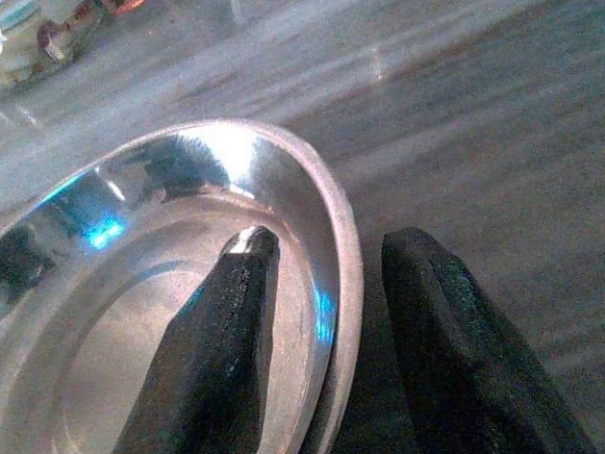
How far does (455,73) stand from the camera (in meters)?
0.158

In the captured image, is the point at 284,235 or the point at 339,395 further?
the point at 284,235

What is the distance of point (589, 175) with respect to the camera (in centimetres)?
10.8

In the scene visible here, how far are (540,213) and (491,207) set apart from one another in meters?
0.013

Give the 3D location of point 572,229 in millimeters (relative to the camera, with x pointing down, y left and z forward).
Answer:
(1, -71, 101)

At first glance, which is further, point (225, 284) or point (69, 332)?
point (69, 332)

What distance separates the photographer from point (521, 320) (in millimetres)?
93

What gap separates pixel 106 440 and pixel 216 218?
88 mm

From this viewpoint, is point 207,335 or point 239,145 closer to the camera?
point 207,335

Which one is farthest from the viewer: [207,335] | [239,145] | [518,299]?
[239,145]

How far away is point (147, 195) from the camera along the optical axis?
0.581 feet

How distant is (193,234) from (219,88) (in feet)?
0.396

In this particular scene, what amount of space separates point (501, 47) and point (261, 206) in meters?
0.116

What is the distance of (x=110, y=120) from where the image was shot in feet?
0.979

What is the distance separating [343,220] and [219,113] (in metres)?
0.159

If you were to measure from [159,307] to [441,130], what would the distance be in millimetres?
130

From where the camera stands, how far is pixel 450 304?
66 millimetres

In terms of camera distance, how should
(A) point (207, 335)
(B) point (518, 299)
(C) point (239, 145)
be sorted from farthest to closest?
(C) point (239, 145) > (B) point (518, 299) > (A) point (207, 335)

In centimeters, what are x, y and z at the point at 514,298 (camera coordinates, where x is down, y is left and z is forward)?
(1.8, -5.3, 9.7)

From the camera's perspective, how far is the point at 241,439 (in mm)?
67

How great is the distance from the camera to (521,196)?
0.113m

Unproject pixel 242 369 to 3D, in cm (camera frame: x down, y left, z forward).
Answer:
(2.3, 1.0, 6.2)

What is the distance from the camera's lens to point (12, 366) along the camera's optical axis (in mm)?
154
